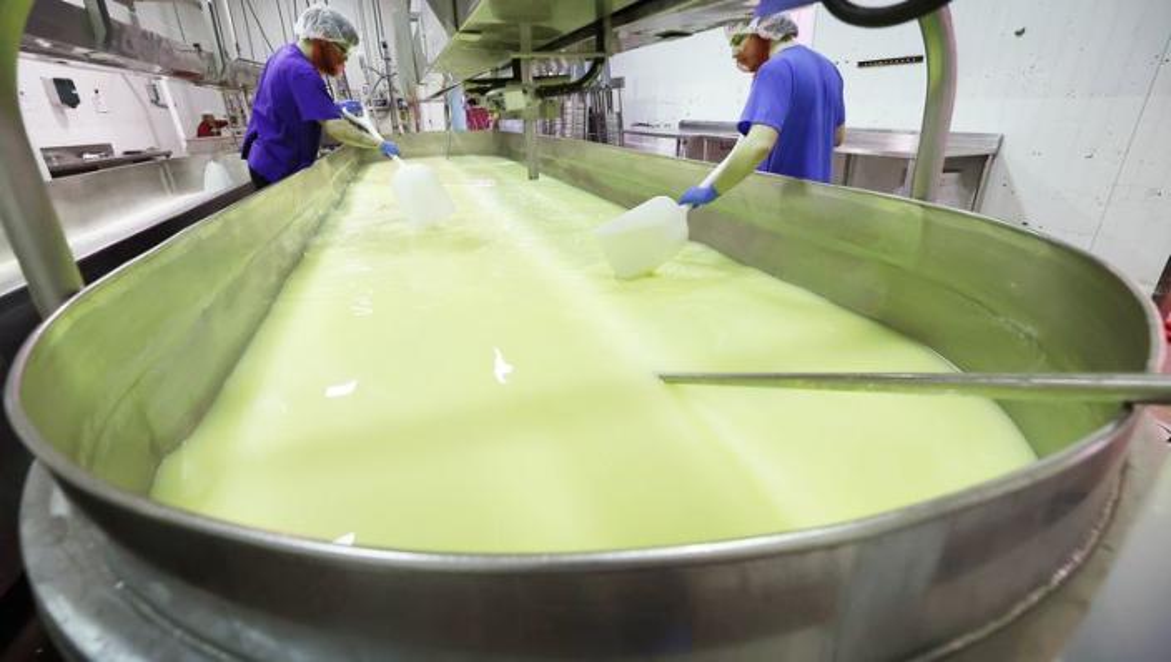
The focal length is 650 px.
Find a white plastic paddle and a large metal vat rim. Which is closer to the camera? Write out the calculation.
White plastic paddle: at (415, 185), depth: about 294.5 cm
Large metal vat rim: at (554, 561), depth: about 97.9 cm
Depths: 97.9 < 294.5
Closer: large metal vat rim
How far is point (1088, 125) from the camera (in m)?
3.91
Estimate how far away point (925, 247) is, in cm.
181.7
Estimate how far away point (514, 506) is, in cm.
138.9
